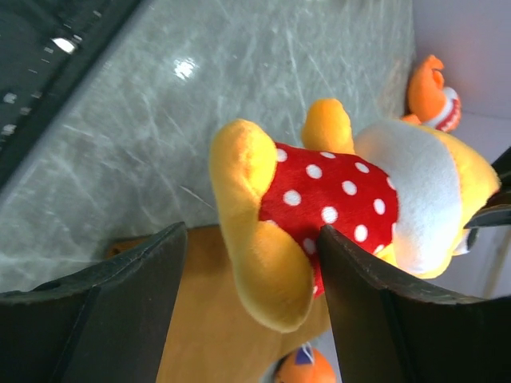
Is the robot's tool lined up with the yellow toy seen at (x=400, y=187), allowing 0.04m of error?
no
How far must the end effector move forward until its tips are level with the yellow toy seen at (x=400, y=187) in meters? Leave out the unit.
0.031
